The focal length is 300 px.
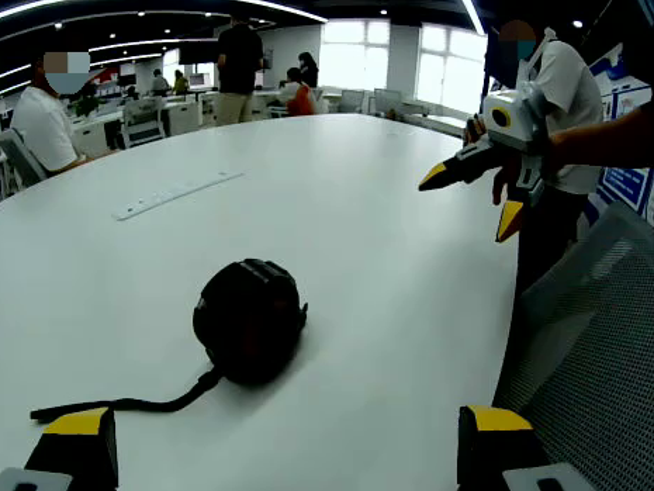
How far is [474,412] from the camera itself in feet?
0.295

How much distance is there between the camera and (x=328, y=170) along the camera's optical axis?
0.663 metres

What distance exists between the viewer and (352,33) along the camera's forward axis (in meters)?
5.109

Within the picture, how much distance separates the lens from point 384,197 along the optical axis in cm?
55.2

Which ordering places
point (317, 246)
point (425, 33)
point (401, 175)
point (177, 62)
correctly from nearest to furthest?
point (317, 246), point (401, 175), point (425, 33), point (177, 62)

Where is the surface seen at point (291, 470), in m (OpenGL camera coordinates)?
(-0.021, -0.152, -0.158)

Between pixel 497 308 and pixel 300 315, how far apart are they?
0.772 feet

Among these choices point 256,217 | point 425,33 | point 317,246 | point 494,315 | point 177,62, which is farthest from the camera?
point 177,62

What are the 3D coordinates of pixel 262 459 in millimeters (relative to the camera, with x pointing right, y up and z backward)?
(-43, -147, -163)

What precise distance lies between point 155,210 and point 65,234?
0.187 m

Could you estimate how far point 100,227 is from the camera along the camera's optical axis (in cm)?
40.4

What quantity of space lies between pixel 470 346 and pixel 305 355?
164 millimetres

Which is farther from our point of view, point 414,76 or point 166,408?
point 414,76

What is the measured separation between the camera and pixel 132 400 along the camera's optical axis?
179 mm

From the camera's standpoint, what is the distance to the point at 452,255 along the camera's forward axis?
40.0 cm

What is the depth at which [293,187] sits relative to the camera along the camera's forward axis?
559 mm

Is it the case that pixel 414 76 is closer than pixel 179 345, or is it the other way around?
pixel 179 345

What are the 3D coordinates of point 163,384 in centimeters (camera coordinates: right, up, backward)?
(-13.5, -11.5, -20.0)

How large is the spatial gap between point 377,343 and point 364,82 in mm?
6281

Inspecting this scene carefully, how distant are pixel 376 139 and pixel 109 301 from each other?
3.160 feet

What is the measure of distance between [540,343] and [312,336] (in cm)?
28.6

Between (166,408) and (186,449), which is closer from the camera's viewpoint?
(186,449)

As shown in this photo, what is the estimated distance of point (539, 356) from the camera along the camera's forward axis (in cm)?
27.3
